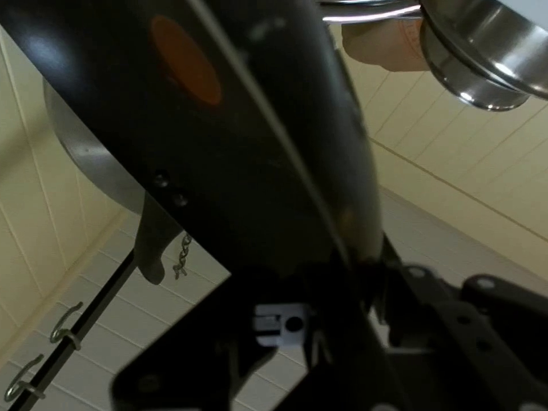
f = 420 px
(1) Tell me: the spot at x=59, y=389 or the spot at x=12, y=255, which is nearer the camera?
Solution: the spot at x=12, y=255
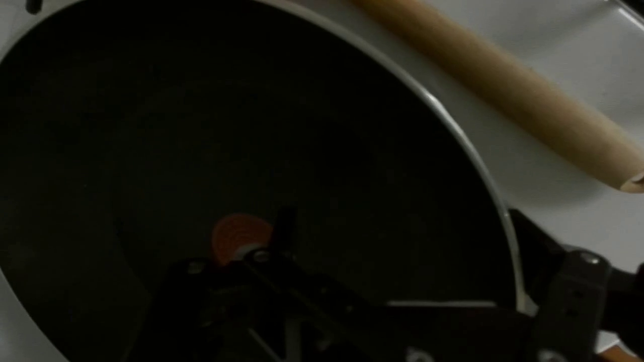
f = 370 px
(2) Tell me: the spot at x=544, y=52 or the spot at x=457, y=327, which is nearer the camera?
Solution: the spot at x=457, y=327
